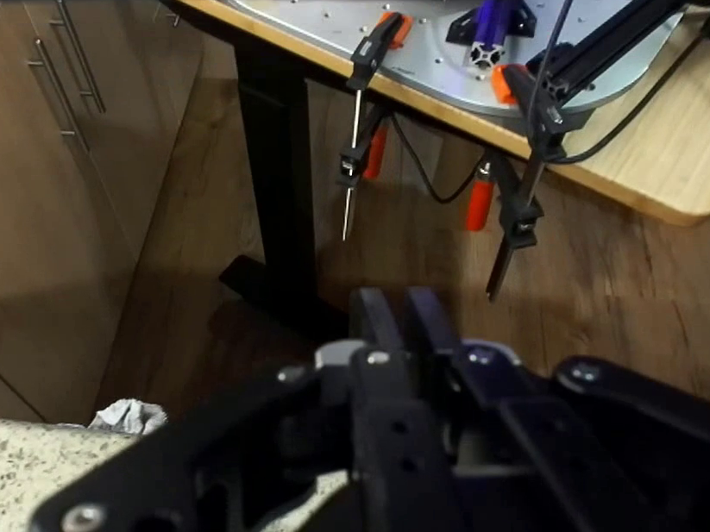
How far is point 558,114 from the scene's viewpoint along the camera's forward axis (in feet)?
1.659

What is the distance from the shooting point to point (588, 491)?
0.088 m

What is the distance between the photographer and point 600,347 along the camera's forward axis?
1.389 m

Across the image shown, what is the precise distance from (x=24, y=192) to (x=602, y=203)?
1.315 metres

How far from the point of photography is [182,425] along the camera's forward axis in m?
0.104

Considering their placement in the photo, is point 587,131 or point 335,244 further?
point 335,244

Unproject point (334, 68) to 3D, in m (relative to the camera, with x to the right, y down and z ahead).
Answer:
(-0.021, -0.188, 0.608)

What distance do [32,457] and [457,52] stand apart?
0.479 metres

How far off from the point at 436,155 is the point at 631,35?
1.112 m

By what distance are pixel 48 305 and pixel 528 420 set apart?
958 mm

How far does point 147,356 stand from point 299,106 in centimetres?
72.8

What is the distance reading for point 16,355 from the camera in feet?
2.746

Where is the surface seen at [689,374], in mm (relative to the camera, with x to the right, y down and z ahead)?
(669, 221, 1358)

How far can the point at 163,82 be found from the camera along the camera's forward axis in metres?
1.424

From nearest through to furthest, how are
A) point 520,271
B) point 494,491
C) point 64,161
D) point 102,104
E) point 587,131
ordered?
point 494,491
point 587,131
point 64,161
point 102,104
point 520,271

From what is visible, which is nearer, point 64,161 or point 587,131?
point 587,131

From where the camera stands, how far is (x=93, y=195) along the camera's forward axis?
1.062 m

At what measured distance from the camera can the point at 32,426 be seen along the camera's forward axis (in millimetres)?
341

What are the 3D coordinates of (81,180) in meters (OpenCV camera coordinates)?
(-0.452, -0.142, 1.008)

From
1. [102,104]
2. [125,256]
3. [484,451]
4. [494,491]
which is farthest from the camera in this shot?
[125,256]

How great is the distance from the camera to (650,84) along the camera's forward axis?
588mm

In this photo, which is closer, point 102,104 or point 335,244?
point 102,104

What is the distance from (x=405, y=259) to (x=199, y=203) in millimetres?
523
